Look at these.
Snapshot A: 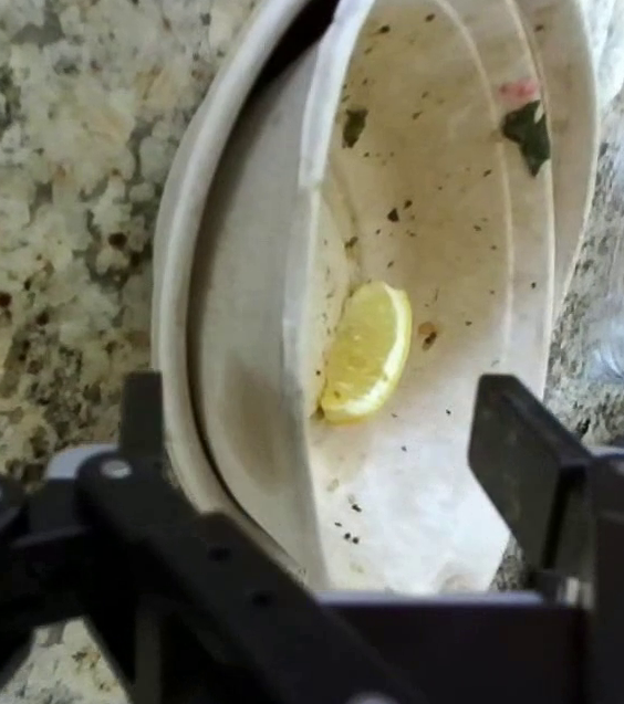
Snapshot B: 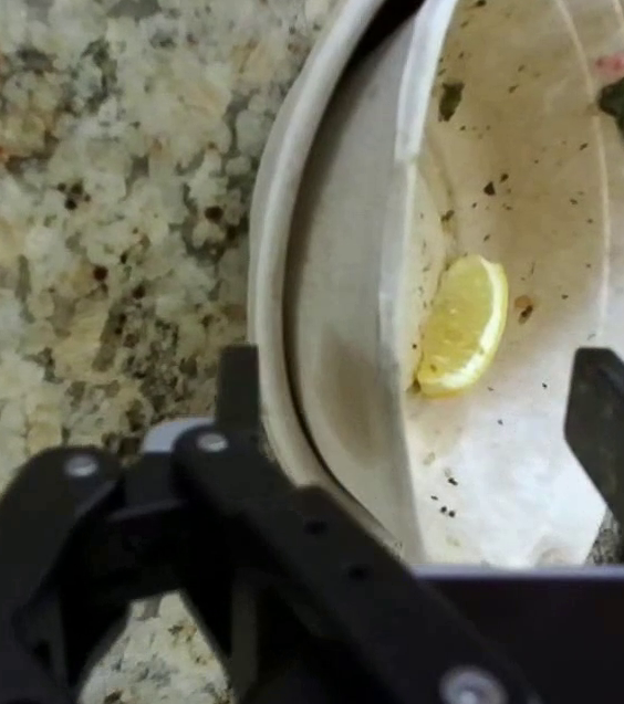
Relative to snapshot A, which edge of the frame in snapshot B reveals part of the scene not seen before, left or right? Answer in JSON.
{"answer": "left"}
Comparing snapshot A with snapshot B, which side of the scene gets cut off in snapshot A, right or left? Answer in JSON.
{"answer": "left"}
